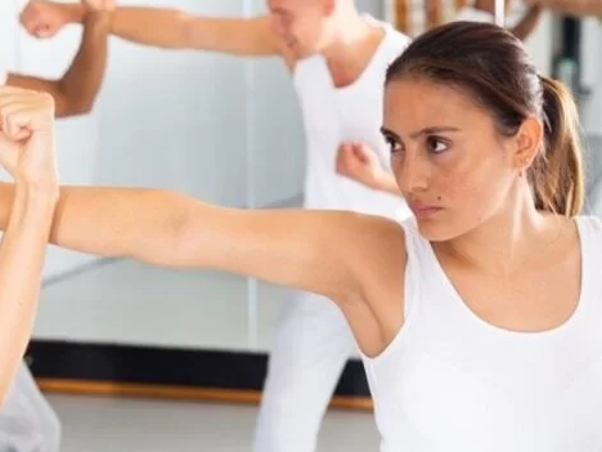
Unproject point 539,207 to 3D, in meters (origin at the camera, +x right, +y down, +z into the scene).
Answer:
(0.32, -0.02, 2.11)

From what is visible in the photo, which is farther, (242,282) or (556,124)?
(242,282)

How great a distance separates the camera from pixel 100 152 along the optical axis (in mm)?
5407

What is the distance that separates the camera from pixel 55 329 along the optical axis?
18.2 feet

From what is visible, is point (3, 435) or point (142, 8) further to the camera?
point (142, 8)

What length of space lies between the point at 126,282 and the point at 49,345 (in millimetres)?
350

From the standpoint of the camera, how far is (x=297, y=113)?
17.2 ft

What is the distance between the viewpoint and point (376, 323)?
1869 millimetres

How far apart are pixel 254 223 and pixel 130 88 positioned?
3651 mm

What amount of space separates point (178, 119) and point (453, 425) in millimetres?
3709

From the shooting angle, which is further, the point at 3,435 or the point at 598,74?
the point at 598,74

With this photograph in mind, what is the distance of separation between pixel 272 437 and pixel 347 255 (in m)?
1.64

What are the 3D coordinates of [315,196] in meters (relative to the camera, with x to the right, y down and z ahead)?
(0.04, -0.07, 3.84)

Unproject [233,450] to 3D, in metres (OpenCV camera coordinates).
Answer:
(-0.21, 0.68, 4.77)

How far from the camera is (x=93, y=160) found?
17.7 ft

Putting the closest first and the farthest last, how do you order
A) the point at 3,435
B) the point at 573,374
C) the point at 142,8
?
1. the point at 573,374
2. the point at 3,435
3. the point at 142,8

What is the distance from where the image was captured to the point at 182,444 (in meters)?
4.82

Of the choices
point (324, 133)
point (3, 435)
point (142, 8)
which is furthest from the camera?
point (142, 8)

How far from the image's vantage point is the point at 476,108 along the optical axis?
1.91 meters

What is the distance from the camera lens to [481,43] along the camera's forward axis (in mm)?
1935

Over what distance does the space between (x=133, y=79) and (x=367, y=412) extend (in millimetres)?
1386

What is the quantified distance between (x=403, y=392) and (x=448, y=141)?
0.31 metres

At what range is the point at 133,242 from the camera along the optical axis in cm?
176
